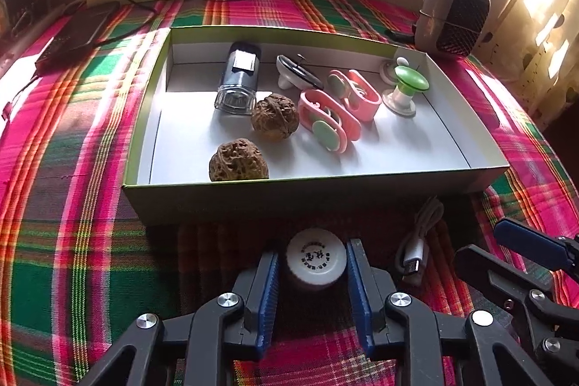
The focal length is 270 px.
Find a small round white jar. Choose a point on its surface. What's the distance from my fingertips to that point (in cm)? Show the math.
Where the fingertips would meet: pixel (311, 249), depth ≈ 13.1 cm
Small round white jar: pixel (317, 261), depth ≈ 11.1 cm
Forward = object depth - fingertip depth = 11.1 - 13.1 = -2.0 cm
Right of the fingertips ≈ 0.2 cm
Down from the fingertips ≈ 0.0 cm
Straight-line distance = √(forward² + right² + down²) = √((-2.0)² + 0.2² + 0.0²) = 2.0 cm
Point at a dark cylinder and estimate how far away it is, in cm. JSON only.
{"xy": [239, 78], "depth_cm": 16.2}
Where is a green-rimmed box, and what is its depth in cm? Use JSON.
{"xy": [312, 194], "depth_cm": 12.5}
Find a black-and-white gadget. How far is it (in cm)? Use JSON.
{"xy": [295, 73], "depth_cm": 17.5}
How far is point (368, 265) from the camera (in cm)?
9.8
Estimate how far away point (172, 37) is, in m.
0.171
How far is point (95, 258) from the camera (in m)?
0.100
